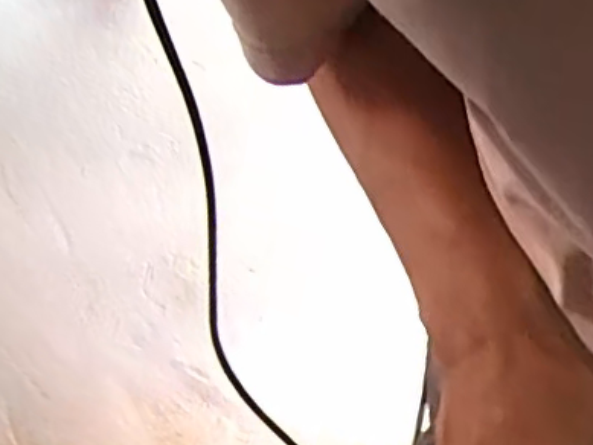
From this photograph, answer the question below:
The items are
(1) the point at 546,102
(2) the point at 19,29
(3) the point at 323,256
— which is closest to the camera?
(1) the point at 546,102

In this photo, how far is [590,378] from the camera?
1.036 feet

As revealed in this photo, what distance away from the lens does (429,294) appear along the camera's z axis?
0.377 m

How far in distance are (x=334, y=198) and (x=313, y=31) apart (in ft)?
4.441

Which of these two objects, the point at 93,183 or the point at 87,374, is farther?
the point at 87,374

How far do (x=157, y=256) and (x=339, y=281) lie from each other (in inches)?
14.09

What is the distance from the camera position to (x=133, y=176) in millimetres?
1601

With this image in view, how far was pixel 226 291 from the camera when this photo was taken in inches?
64.02

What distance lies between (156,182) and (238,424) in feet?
1.616

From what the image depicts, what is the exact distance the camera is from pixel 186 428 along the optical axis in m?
1.749

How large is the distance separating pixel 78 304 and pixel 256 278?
0.367m

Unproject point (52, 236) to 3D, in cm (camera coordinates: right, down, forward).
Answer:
(-46.6, 2.8, 168.6)

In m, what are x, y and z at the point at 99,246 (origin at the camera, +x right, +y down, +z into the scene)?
(-0.373, 0.045, 1.674)

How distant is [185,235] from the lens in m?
1.697

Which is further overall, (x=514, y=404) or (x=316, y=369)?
(x=316, y=369)

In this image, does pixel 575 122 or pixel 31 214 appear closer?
pixel 575 122

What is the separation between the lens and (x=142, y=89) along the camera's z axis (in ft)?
4.987

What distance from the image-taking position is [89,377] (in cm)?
178.4

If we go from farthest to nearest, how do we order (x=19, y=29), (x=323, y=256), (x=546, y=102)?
(x=323, y=256) → (x=19, y=29) → (x=546, y=102)

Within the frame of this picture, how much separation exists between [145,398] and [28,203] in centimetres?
45.0

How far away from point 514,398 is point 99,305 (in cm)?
147.6

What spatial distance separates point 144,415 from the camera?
1.757 metres

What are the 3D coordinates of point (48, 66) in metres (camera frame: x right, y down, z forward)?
(-0.452, -0.284, 1.591)
